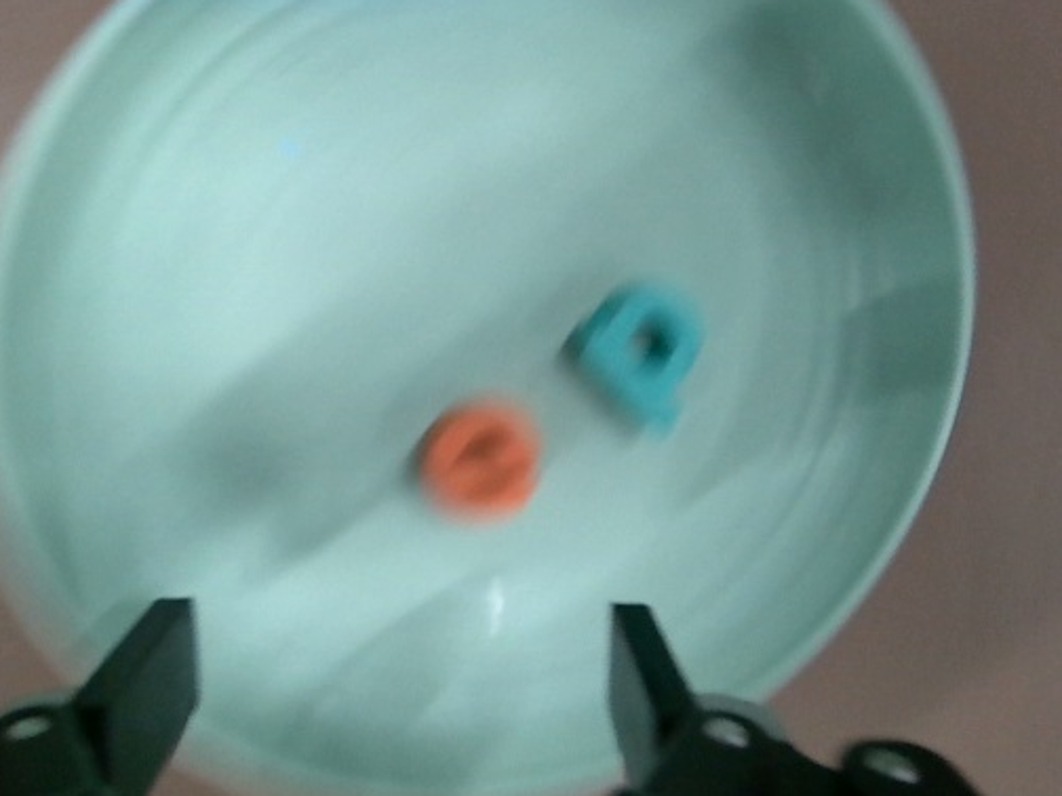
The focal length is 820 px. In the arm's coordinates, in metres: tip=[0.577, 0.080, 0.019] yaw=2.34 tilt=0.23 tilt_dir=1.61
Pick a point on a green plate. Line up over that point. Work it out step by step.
Green plate: pixel (205, 142)
Where the gripper would land: (395, 562)
Error right in the picture ≈ -0.033 m
Error up in the picture ≈ 0.096 m
Picture right, in the arm's axes = (cos(yaw), sin(yaw)) = (cos(2.34), sin(2.34)) = (-0.696, 0.718)
Picture up, in the arm's axes = (-sin(yaw), cos(yaw)) = (-0.718, -0.696)
Move = error right × picture right + error up × picture up = -0.033 × (-0.696, 0.718) + 0.096 × (-0.718, -0.696) = (-0.046, -0.091) m
Target = tip + move = (0.577, 0.080) + (-0.046, -0.091) = (0.531, -0.011) m
Distance to move = √((-0.046)² + (-0.091)²) = 0.102 m
Already lined up (within 0.02 m)? 0.102 ≥ 0.02, so no
